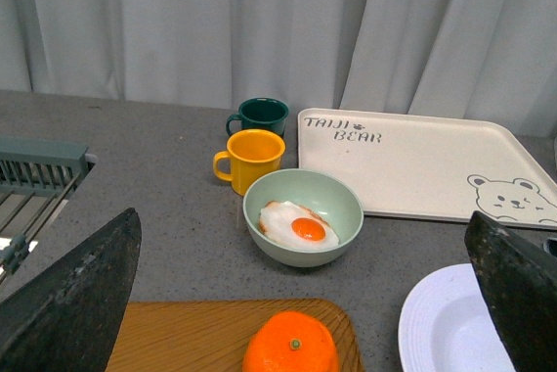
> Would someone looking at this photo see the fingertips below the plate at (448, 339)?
no
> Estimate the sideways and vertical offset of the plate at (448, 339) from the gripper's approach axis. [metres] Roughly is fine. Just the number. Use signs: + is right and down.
(0.16, 0.27)
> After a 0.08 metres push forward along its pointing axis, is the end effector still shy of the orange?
yes
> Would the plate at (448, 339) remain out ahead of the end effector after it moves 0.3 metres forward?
no
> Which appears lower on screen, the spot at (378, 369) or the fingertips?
the spot at (378, 369)
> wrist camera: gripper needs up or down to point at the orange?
down
